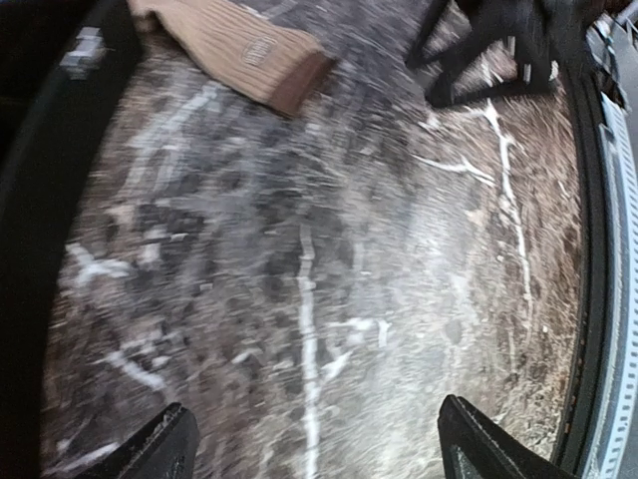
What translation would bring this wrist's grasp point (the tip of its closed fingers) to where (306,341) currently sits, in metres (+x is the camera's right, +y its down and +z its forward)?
(-0.005, 0.005, 0.102)

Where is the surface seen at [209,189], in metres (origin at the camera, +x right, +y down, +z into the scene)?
(-0.063, -0.033, 0.208)

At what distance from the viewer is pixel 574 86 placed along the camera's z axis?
0.975ft

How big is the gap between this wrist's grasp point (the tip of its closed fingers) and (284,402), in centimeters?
10.1

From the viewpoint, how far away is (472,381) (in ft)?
0.658

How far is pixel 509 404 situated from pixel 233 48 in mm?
341

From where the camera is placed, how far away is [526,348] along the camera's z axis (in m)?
0.212

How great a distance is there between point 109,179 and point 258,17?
0.182 meters

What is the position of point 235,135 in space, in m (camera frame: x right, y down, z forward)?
(-0.050, -0.071, 0.220)

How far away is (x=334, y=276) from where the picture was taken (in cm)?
20.6

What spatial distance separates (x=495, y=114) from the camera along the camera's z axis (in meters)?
0.260

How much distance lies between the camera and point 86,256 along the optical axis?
186mm

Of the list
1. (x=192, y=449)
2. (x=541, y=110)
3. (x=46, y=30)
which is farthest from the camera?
(x=541, y=110)

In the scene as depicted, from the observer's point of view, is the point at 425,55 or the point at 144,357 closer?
the point at 144,357

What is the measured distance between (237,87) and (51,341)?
0.218 metres

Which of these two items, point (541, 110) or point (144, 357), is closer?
point (144, 357)

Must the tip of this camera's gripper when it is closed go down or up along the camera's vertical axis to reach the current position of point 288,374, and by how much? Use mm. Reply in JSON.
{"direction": "down", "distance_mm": 23}

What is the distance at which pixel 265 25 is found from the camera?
247 millimetres

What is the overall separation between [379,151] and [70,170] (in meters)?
0.207

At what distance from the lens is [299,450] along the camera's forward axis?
0.177 metres

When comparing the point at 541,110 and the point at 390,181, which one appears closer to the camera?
the point at 390,181

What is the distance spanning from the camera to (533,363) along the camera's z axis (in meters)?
0.210

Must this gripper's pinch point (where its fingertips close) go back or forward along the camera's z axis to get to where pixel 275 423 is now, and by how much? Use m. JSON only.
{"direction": "forward", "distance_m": 0.087}

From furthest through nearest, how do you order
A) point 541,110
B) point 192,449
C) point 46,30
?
point 541,110, point 46,30, point 192,449

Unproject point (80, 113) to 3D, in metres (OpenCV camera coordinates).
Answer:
(-0.141, -0.078, 0.167)

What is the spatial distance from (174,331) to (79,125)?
5.54 inches
